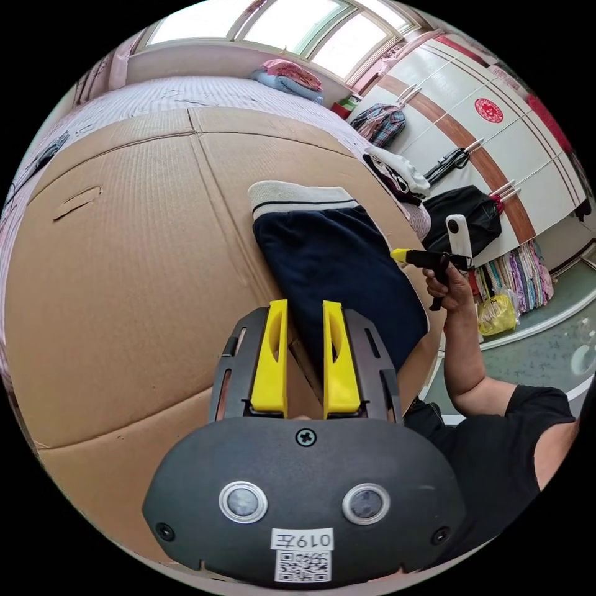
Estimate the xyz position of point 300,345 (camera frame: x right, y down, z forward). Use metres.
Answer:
(0.000, 0.063, 0.252)

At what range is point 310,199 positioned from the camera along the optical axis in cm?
29.5

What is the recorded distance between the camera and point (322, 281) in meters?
0.277

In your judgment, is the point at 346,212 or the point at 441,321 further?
the point at 441,321

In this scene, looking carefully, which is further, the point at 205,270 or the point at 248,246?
the point at 248,246

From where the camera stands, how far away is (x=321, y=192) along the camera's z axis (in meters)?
0.324

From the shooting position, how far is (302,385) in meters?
0.235

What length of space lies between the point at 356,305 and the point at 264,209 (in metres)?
0.218

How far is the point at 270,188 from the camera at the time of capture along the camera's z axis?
0.246 m

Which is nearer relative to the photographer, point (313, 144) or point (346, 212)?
point (346, 212)

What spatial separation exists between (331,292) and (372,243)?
0.612 ft

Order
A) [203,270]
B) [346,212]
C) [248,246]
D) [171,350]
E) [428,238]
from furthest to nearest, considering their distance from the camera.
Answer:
[428,238] → [346,212] → [248,246] → [203,270] → [171,350]

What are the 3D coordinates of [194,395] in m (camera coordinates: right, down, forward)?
(-0.126, 0.111, 0.169)

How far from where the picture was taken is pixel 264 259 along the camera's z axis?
0.268 metres

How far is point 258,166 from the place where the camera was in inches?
13.39

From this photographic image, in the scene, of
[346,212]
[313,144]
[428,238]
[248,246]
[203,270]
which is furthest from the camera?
[428,238]

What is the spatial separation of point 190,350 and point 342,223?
0.339m

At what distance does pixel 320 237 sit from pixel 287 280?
0.359ft

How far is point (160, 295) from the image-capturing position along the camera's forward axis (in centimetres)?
18.2

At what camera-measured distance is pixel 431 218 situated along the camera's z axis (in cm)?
158.0

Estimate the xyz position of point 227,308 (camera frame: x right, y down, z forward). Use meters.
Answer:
(-0.097, 0.007, 0.221)

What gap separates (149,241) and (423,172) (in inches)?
106.20

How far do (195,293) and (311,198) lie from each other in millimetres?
261
